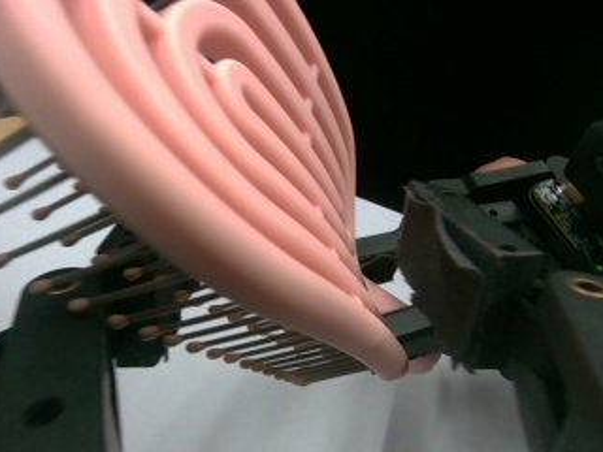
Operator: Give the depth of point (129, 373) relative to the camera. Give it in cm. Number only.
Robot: 21.0
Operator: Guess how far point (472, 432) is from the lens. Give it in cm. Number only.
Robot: 24.6
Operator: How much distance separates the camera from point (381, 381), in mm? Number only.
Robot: 259
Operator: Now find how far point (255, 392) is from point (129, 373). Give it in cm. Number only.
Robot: 6.9
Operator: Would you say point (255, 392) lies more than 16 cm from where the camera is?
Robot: yes
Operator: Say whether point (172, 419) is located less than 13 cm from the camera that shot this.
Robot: no
